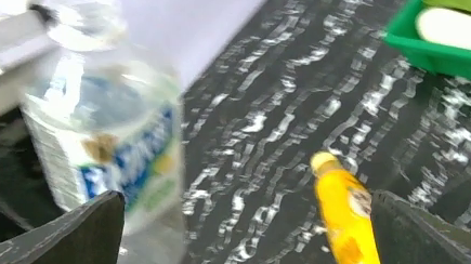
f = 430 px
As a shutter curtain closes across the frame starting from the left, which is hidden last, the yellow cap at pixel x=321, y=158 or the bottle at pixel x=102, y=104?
The yellow cap
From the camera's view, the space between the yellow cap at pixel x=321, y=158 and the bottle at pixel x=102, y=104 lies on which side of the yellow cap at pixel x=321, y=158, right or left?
Left
